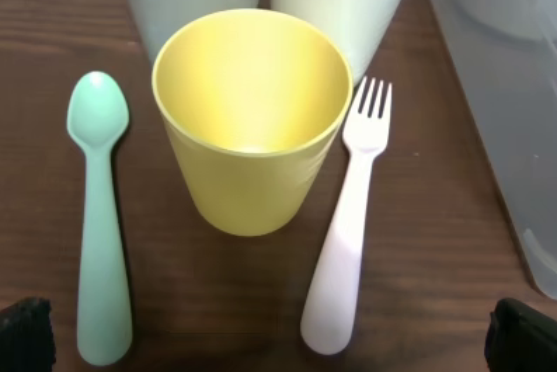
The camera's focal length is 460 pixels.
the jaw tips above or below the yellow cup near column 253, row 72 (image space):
Below.
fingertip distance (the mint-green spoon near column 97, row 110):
19 cm.
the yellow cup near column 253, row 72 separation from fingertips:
14 cm.
